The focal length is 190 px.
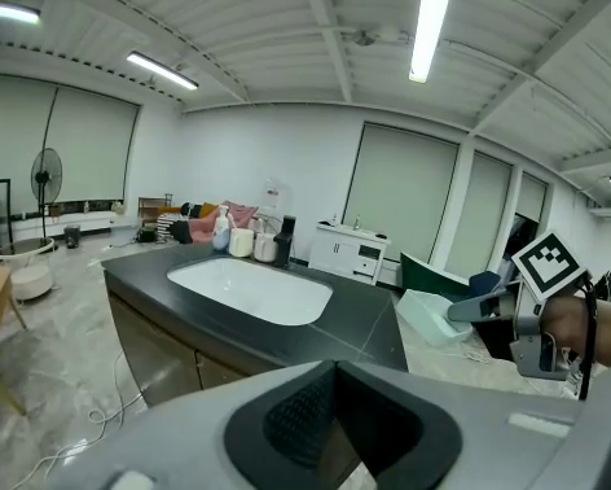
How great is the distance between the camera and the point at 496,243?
230.9 centimetres

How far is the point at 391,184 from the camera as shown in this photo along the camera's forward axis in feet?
9.59

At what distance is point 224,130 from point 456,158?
426.2cm

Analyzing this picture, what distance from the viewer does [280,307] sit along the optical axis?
418 mm

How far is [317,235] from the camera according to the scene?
270.9 centimetres

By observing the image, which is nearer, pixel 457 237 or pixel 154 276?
pixel 154 276

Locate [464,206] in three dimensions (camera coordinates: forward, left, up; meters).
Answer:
(2.509, -2.487, 0.681)

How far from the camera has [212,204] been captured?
3822 millimetres

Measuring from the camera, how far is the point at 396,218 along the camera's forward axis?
2.94 m

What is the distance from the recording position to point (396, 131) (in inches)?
110.28

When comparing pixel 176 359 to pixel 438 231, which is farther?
pixel 438 231

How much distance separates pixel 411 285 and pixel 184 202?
4714 millimetres

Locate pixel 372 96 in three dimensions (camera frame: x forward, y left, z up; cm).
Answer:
(254.5, -93.9, 230.9)

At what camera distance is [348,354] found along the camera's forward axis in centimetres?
29.5

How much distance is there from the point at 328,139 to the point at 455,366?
348.9 cm

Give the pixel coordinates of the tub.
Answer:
[426,320]

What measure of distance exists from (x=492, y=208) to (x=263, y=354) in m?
3.78

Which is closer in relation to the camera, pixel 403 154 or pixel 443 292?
pixel 443 292
